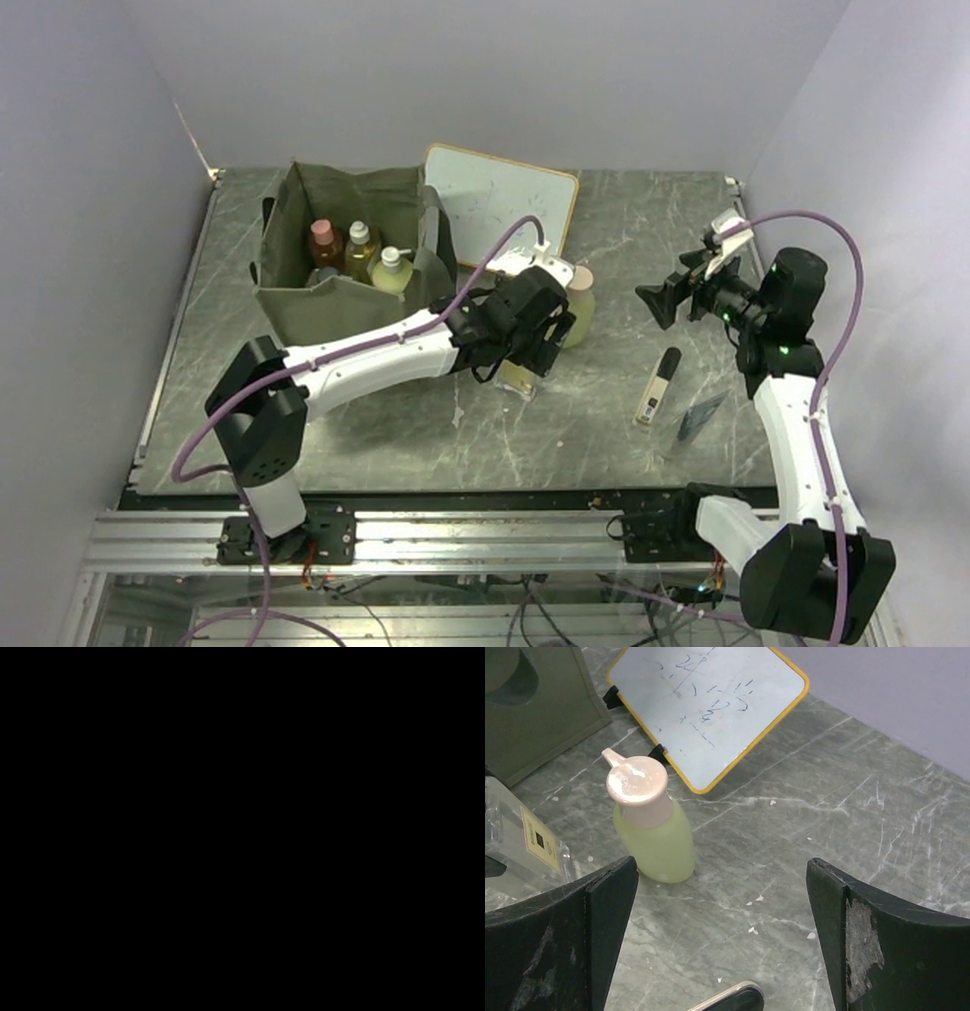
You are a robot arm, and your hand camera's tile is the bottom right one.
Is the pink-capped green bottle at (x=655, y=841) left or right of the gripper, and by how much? Left 6.8cm.
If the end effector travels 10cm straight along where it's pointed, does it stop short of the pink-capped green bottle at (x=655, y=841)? No.
